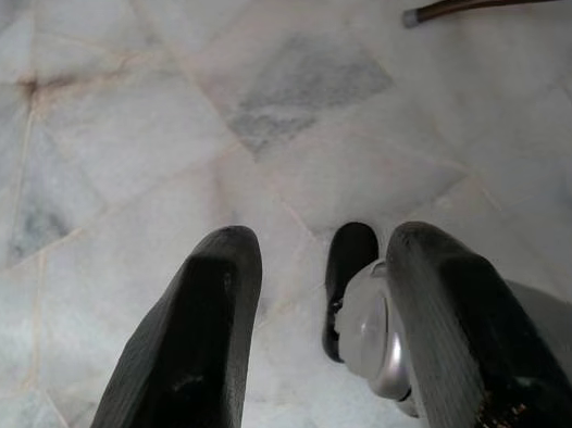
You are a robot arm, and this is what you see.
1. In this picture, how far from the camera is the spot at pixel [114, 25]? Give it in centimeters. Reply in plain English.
Somewhere near 76.9 cm.
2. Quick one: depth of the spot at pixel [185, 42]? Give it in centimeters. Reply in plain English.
The camera is 74.7 cm from the spot at pixel [185, 42].
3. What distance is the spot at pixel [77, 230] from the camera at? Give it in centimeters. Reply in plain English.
Around 72.0 cm.
